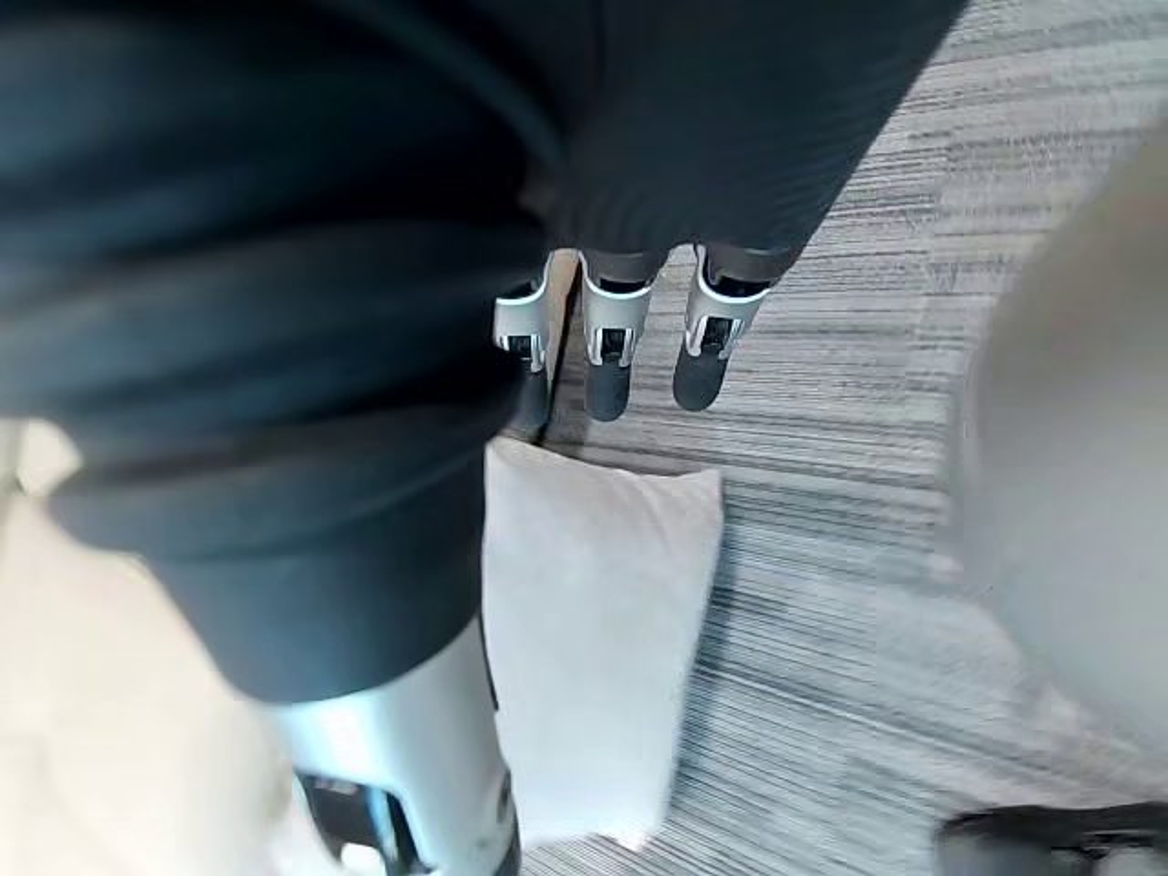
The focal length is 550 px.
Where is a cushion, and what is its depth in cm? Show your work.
Position in the image: (594, 639)
Endpoints: (595, 835), (605, 468)
Apparent size = sqrt((605 - 595)^2 + (835 - 468)^2) = 367 px
True size ≈ 35.1 cm
Distance from the camera = focal length * true size / apparent size = 550 * 35.1 / 367 = 52.6 cm
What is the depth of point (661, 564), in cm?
55.5
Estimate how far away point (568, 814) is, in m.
0.489
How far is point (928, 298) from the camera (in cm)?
53.0
